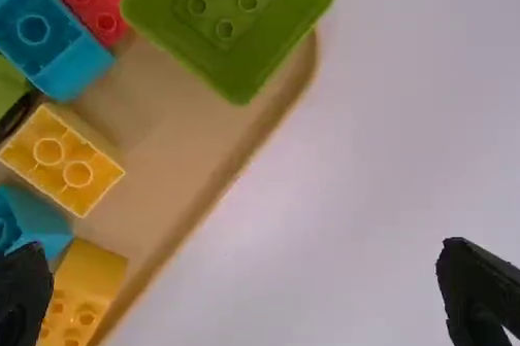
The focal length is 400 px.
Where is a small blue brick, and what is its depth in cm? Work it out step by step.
Location: (21, 14)
Opposite edges: (8, 58), (65, 6)
Span in pixels = sqrt((65 - 8)^2 + (58 - 6)^2) = 77 px
Physical span ≈ 3.3 cm
Distance from the camera = focal length * physical span / span in pixels = 400 * 3.3 / 77 = 17.1 cm
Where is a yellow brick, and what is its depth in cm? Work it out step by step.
Location: (57, 152)
Opposite edges: (23, 125), (104, 192)
Span in pixels = sqrt((104 - 23)^2 + (192 - 125)^2) = 105 px
Physical span ≈ 4.7 cm
Distance from the camera = focal length * physical span / span in pixels = 400 * 4.7 / 105 = 17.9 cm
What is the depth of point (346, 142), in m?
0.232
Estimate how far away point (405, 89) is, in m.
0.231
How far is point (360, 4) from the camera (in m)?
0.216
